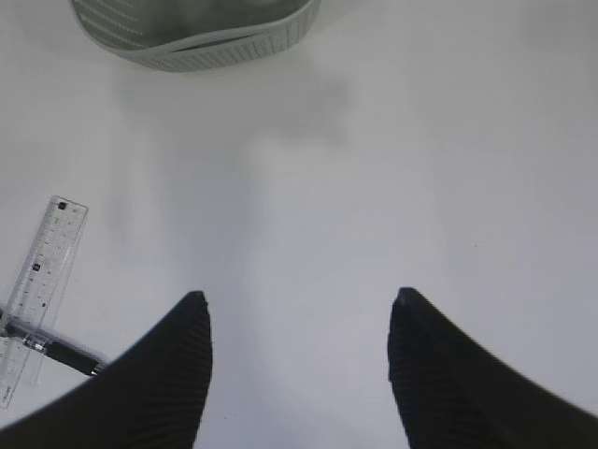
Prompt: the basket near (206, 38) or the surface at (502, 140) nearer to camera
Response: The basket near (206, 38), by the look of it.

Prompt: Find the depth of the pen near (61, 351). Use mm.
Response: 350 millimetres, roughly.

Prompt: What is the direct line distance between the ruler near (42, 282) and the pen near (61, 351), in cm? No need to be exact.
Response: They're about 5 centimetres apart.

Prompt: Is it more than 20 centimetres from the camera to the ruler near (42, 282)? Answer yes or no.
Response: yes

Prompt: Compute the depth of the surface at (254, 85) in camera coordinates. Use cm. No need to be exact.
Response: Maybe 35 centimetres.

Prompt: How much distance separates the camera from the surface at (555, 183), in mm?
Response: Maybe 334 millimetres.

